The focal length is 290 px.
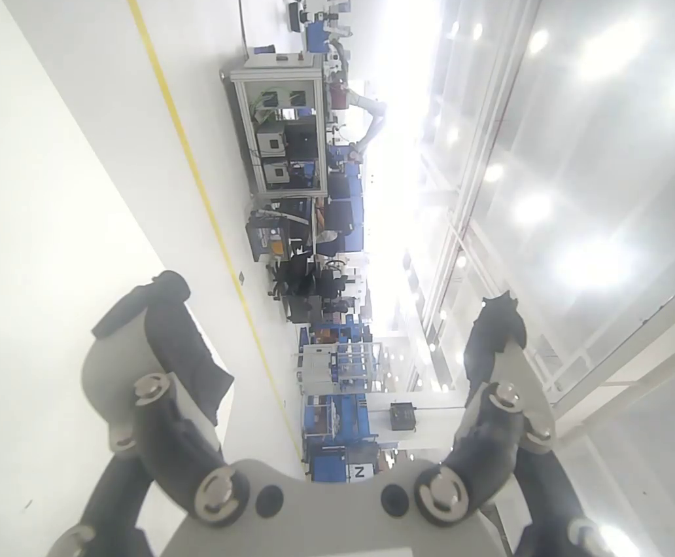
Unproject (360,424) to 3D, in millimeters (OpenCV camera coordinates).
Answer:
(447, 2872, 5548)

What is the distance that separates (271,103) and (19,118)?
3.004 meters

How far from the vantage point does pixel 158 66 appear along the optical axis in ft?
5.955

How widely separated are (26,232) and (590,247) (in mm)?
5025

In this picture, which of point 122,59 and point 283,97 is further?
point 283,97

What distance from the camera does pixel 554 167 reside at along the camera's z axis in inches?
161.72

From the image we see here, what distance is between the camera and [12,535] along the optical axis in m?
0.288

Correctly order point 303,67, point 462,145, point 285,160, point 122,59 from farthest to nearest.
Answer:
point 462,145 → point 285,160 → point 303,67 → point 122,59

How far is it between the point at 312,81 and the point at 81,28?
1925 mm

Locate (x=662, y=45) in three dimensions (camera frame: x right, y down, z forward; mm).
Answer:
(3036, -2157, 2798)

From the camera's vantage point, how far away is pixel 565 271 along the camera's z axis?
13.790ft

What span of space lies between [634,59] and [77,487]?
16.233 ft

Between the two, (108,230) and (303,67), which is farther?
(303,67)

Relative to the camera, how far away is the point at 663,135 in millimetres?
2862

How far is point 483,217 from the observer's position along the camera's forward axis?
575.6 cm

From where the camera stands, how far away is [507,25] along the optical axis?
4.363m

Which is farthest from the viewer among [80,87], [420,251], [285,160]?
[420,251]

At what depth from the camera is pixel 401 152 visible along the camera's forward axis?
6.058 m

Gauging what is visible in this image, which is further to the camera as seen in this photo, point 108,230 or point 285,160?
point 285,160

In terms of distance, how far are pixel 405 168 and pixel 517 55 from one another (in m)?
2.307

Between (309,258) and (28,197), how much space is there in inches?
168.81

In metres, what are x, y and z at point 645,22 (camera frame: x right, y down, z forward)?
(2.994, -2.465, 2.924)

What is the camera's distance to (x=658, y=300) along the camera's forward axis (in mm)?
3166
